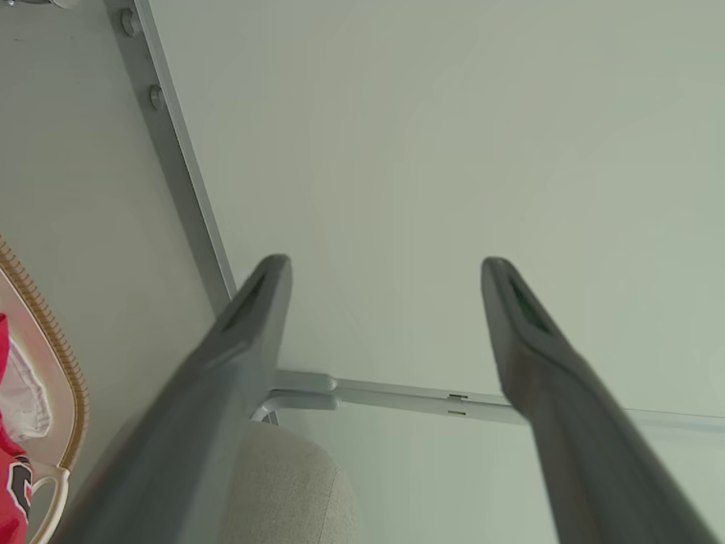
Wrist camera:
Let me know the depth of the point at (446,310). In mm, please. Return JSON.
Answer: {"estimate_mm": 778}
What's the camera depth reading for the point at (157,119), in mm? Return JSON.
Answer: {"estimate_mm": 714}
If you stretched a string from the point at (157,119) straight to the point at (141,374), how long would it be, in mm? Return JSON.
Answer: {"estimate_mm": 398}
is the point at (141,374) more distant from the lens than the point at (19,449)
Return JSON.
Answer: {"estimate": true}
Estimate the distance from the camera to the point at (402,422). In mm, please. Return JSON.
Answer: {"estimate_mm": 1001}
